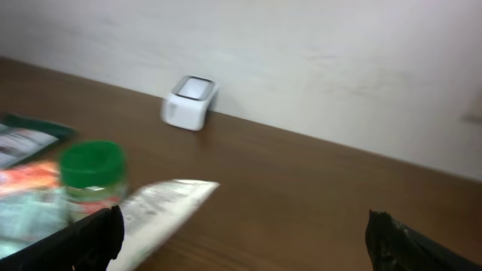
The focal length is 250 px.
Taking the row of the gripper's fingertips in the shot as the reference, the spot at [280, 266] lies below it.
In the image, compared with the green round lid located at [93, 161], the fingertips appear lower.
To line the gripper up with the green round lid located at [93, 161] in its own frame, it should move 16 cm left and 7 cm down.
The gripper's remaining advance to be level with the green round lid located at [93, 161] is 16 cm.
